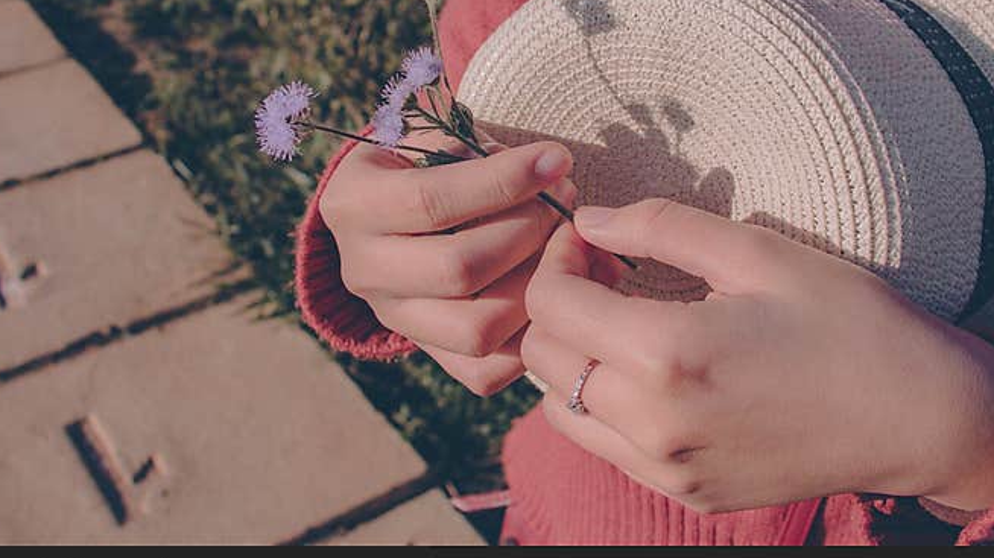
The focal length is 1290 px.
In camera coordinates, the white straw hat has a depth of 44 centimetres.
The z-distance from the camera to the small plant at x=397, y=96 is 45 centimetres.
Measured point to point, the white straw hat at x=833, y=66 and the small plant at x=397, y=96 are 15 centimetres apart.
